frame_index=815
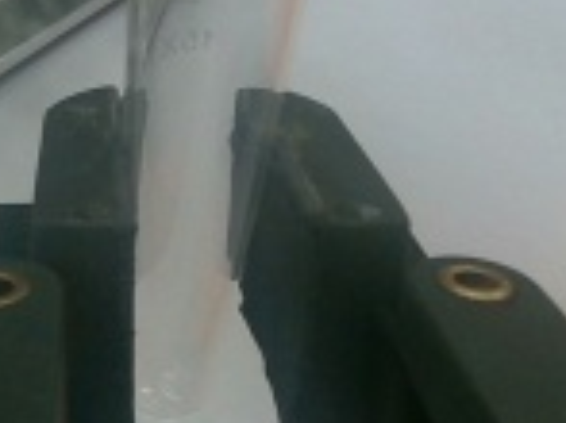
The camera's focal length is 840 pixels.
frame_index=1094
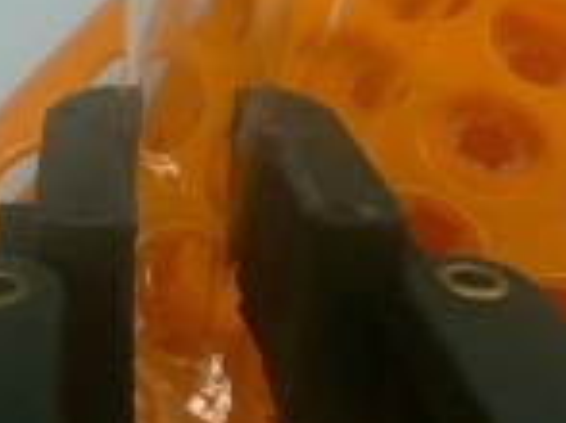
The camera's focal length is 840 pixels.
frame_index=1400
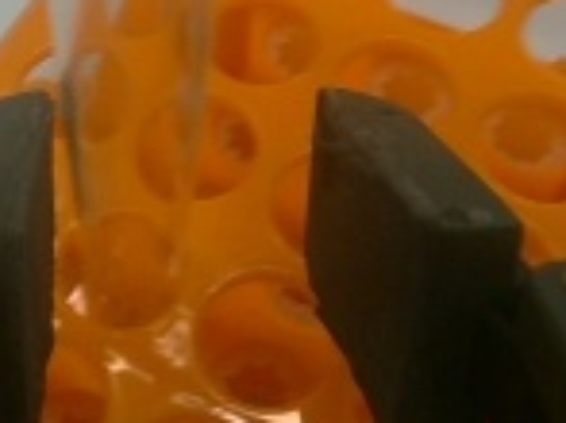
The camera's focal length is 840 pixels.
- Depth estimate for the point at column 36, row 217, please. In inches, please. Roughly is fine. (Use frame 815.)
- Estimated at 3 in.
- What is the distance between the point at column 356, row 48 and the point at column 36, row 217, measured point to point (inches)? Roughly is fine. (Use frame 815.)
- Estimated: 10 in.
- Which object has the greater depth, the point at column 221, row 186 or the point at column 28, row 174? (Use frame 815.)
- The point at column 28, row 174 lies farther out.
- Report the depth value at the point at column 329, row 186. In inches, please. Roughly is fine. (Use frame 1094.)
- Close to 3 in.
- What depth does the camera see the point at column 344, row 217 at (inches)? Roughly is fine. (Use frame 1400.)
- Its depth is about 4 in.
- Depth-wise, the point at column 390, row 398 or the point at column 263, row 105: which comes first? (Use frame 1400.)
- Pretty sure it's the point at column 390, row 398.
